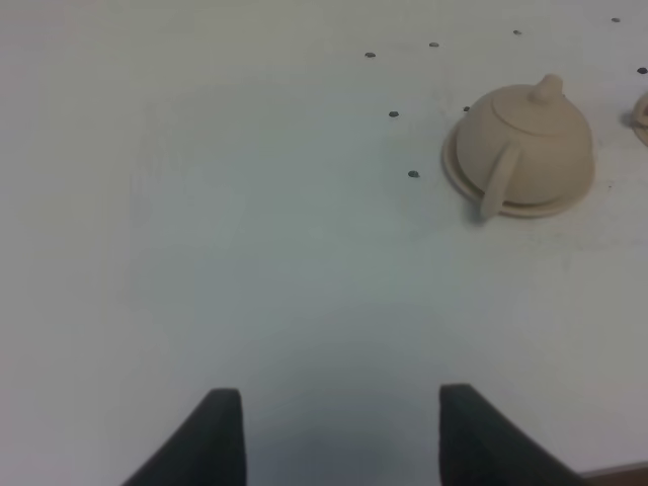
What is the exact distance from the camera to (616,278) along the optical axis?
14.04 inches

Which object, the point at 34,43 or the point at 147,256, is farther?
the point at 34,43

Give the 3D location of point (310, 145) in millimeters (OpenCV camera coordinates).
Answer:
(-8, -67, 429)

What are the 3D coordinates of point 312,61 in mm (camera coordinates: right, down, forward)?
(-8, -143, 491)

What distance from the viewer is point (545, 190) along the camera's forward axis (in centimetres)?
36.6

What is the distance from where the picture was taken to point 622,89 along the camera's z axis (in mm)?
467

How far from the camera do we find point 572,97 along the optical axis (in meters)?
0.459

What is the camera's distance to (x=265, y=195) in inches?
15.68

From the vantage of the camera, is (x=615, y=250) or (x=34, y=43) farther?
(x=34, y=43)

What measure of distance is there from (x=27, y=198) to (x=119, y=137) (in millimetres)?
75

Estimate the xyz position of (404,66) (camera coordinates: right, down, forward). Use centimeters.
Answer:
(6.4, -13.7, 48.6)

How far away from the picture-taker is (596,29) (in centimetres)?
51.6

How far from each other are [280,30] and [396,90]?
0.121 metres

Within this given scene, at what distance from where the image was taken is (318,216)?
1.269ft

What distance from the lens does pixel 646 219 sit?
1.264 ft

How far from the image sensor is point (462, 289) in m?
0.352

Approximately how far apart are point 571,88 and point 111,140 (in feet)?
1.109

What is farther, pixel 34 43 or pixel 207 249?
pixel 34 43

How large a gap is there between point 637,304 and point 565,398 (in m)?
0.078

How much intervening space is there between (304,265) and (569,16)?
34.4 cm

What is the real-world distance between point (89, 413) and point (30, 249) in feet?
0.389
